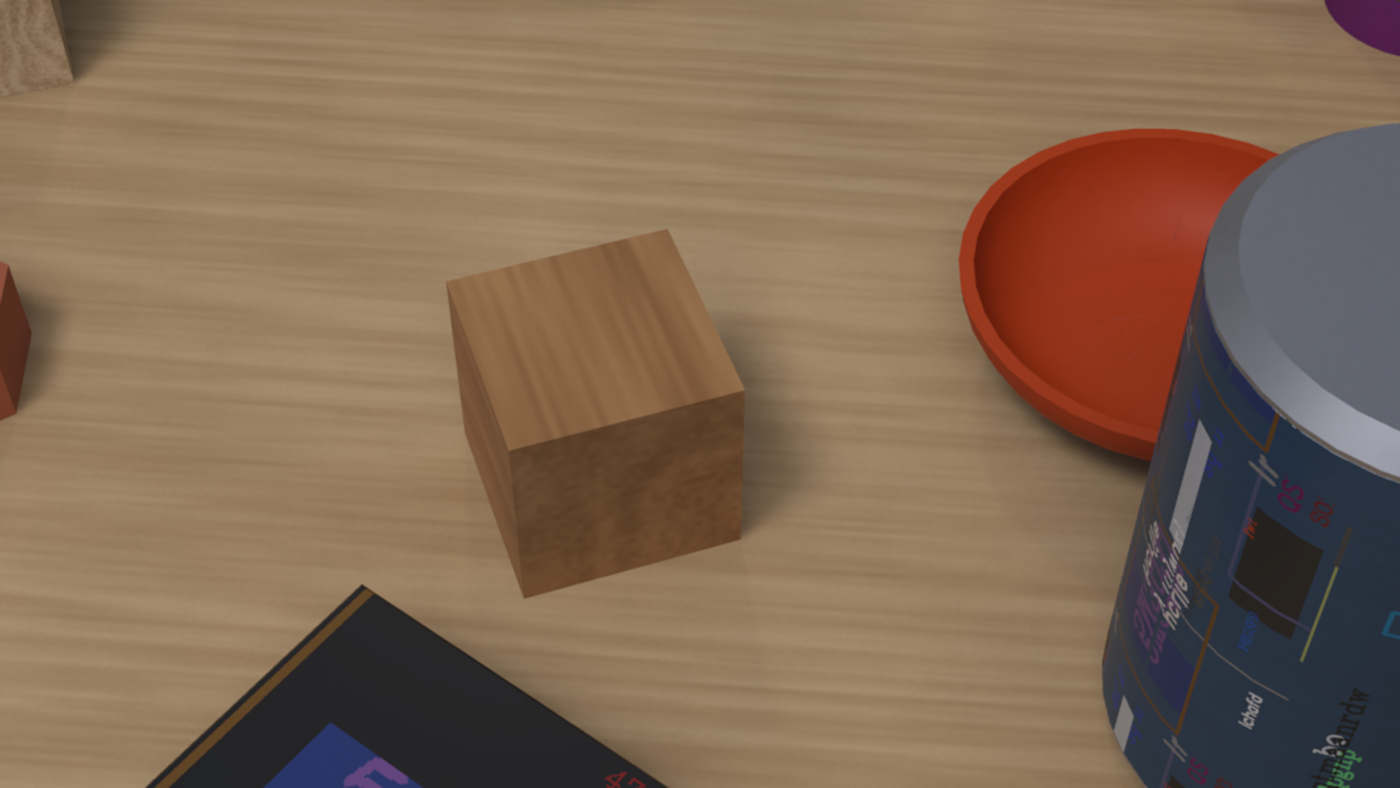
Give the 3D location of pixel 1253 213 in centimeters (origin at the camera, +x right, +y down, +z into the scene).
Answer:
(8.0, -2.6, 30.5)

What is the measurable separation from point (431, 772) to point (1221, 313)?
14.2cm

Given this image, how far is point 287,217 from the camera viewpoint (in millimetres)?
462

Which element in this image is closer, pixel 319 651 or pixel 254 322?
pixel 319 651

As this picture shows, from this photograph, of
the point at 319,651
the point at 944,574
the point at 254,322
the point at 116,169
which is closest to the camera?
the point at 319,651

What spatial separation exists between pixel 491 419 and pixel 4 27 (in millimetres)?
178

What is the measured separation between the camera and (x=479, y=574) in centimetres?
39.8

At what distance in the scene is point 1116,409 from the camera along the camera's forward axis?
420 mm

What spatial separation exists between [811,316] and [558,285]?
74 millimetres

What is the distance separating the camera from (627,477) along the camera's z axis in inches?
14.89

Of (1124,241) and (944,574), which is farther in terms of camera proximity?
(1124,241)

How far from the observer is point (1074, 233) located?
1.469 feet

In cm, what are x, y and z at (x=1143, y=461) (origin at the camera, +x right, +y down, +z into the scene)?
(8.7, 1.3, 41.7)

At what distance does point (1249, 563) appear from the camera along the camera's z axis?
0.307 m

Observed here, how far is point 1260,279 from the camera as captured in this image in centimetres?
29.6

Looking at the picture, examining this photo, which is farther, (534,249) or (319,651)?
(534,249)

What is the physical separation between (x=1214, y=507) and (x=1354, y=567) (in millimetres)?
24

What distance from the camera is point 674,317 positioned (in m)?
0.383

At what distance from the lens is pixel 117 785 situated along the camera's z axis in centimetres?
36.8

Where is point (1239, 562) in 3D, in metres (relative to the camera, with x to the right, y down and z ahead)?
(0.079, 0.025, 0.309)

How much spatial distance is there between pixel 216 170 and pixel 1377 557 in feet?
0.922

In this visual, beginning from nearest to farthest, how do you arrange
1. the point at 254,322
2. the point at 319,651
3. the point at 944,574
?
the point at 319,651
the point at 944,574
the point at 254,322
